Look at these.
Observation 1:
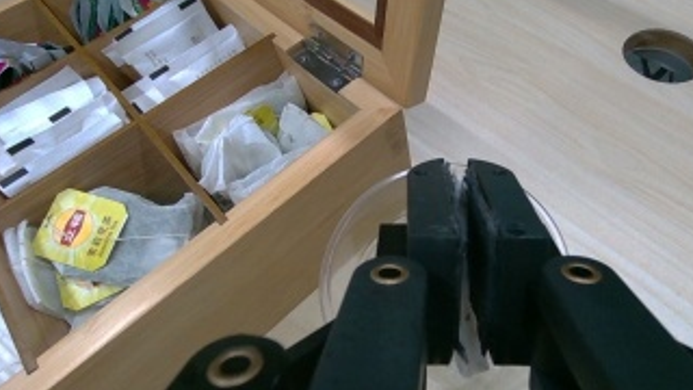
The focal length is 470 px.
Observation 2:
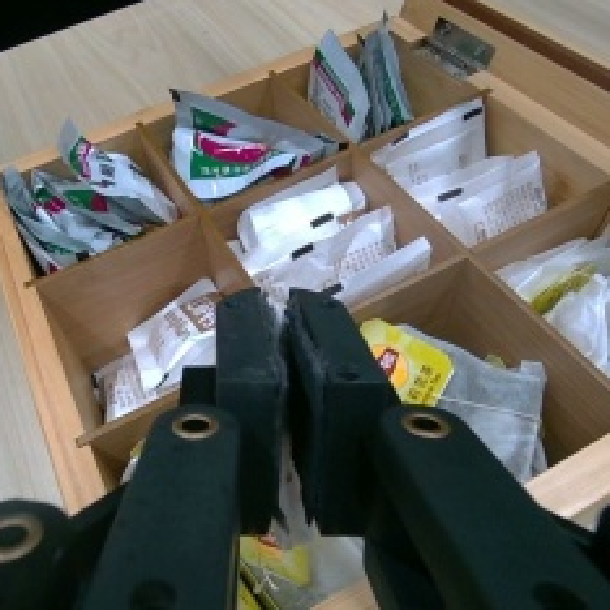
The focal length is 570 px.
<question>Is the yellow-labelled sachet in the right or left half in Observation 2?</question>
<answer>right</answer>
